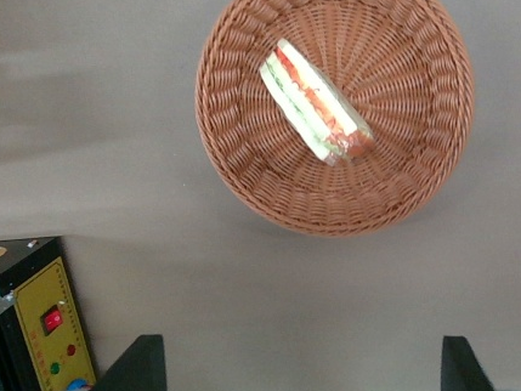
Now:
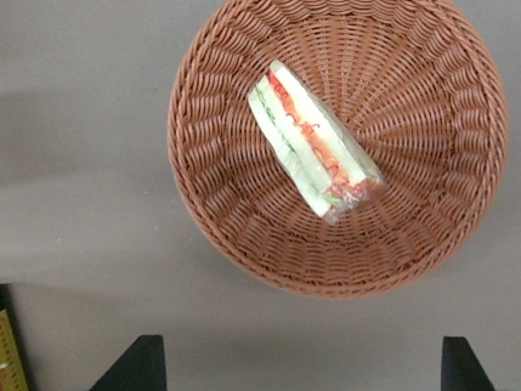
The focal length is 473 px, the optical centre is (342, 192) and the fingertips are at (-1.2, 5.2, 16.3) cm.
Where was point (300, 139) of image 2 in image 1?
[304, 101]
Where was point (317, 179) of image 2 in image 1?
[319, 130]
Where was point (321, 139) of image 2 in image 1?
[321, 99]
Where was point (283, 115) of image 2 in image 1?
[290, 83]
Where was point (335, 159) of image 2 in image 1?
[333, 115]
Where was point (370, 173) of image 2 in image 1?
[361, 126]
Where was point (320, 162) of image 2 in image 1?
[320, 117]
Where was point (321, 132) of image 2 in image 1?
[320, 95]
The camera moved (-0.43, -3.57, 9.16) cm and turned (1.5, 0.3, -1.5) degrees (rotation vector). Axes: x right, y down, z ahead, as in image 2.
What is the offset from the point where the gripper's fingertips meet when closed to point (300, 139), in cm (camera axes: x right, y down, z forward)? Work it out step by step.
Match in image 1: (304, 101)
Lens distortion: small
Corrected for the turn = (304, 101) rotated by (-1.5, -0.3, 1.5) degrees = (304, 113)
Shift in y = 113 − 139 = -26 px
Pixels from centre = 113 − 192 = -79 px
Depth = (focal length × move down − pixels from centre × move ahead) / shift = (473 × (-3.57) − (-79) × 9.16) / (-26) = (-1688.61 − (-723.64)) / (-26) = -964.97 / (-26) = 37.1 cm
Right of the camera = (x − centre x) × depth / focal length = (300 − 342) × 37.1 / 473 = -3.3 cm
Down from the camera = (y − centre y) × depth / focal length = (139 − 192) × 37.1 / 473 = -4.2 cm
Offset = (right, down, depth) − fingertips = (-3.3, -4.2, 37.1) − (-1.2, 5.2, 16.3) = (-2.1, -9.4, 20.8) cm
If I closed now, would that point be between the fingertips? no
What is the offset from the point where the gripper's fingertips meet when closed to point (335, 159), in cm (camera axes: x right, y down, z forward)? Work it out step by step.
Match in image 1: (333, 115)
Lens distortion: small
Corrected for the turn = (333, 115) rotated by (-1.5, -0.3, 1.5) degrees = (332, 127)
Shift in y = 127 − 159 = -32 px
Pixels from centre = 127 − 192 = -65 px
Depth = (focal length × move down − pixels from centre × move ahead) / shift = (473 × (-3.57) − (-65) × 9.16) / (-32) = (-1688.61 − (-595.4)) / (-32) = -1093.21 / (-32) = 34.2 cm
Right of the camera = (x − centre x) × depth / focal length = (335 − 342) × 34.2 / 473 = -0.5 cm
Down from the camera = (y − centre y) × depth / focal length = (159 − 192) × 34.2 / 473 = -2.4 cm
Offset = (right, down, depth) − fingertips = (-0.5, -2.4, 34.2) − (-1.2, 5.2, 16.3) = (0.7, -7.6, 17.9) cm
If I closed now, would that point be between the fingertips? no
